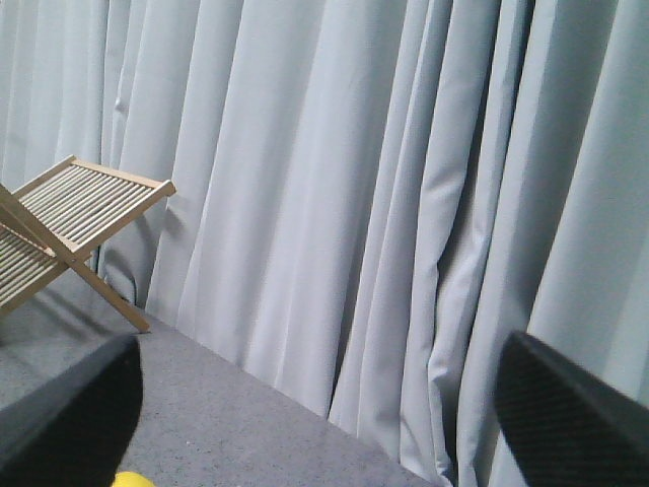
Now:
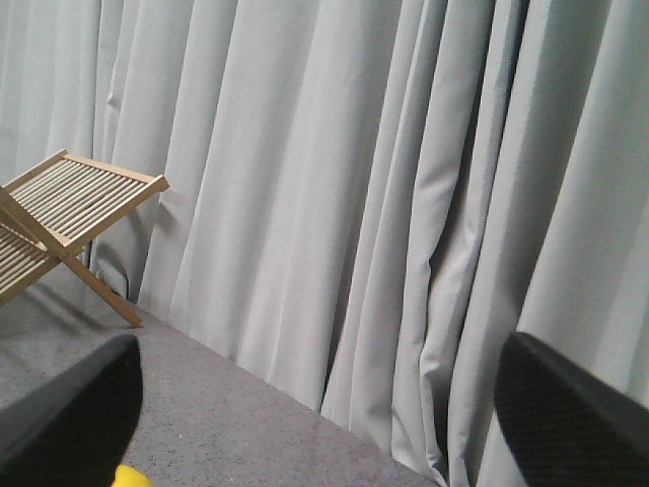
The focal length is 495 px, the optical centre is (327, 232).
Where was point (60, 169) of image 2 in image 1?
[68, 175]
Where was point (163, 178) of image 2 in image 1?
[170, 182]
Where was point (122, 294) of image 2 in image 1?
[129, 300]
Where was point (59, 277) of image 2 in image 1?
[67, 283]
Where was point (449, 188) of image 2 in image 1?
[457, 189]
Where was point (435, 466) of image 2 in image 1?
[444, 473]
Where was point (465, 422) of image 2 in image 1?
[475, 428]
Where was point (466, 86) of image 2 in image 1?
[473, 86]
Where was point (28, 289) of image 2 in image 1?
[37, 295]
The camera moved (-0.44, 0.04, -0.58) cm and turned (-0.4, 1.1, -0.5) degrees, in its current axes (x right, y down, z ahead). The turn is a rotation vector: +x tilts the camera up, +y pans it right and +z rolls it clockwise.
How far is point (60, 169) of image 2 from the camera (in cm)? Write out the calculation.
In image 1: (68, 175)
Lens distortion: small
Without the rotation = (68, 175) rotated by (0.4, -1.1, 0.5) degrees = (56, 169)
Shift in x = 56 - 60 = -4 px, too small to triangulate
Depth ≈ 106.3 cm
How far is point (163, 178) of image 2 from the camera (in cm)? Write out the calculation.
In image 1: (170, 182)
Lens distortion: small
Without the rotation = (170, 182) rotated by (0.4, -1.1, 0.5) degrees = (160, 177)
Shift in x = 160 - 163 = -3 px, too small to triangulate
Depth ≈ 86.2 cm
